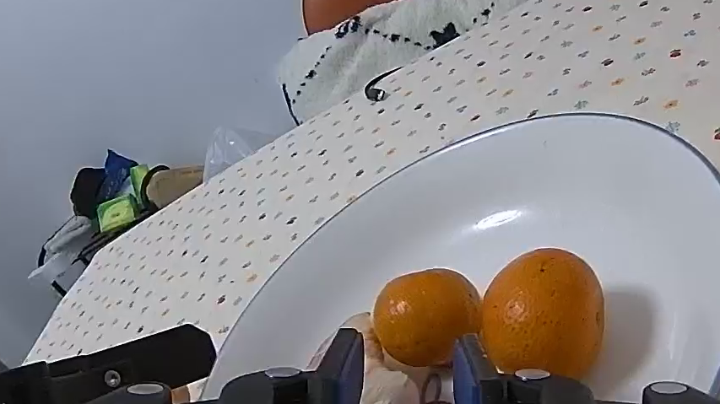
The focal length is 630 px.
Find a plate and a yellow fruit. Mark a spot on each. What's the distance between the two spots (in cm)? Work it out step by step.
Plate: at (618, 191), depth ≈ 21.9 cm
Yellow fruit: at (543, 316), depth ≈ 17.0 cm
Offset in the image plane ≈ 5.2 cm
Depth offset = 21.9 - 17.0 = 4.9 cm
Distance = sqrt(offset in the image plane^2 + depth offset^2) = sqrt(5.2^2 + 4.9^2) = 7.1 cm
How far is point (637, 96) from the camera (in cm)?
30.1
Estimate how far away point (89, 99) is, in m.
1.864
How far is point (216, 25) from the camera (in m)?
1.734
